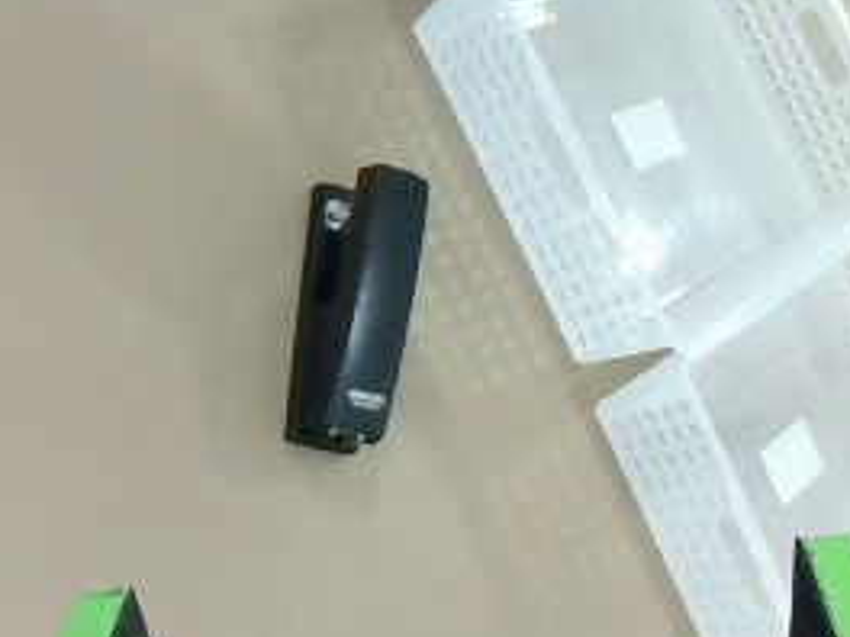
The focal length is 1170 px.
> What's the depth of the stapler in this frame?
46.1 centimetres or so.
> Give me a length estimate for the stapler.
11.6 centimetres, roughly.
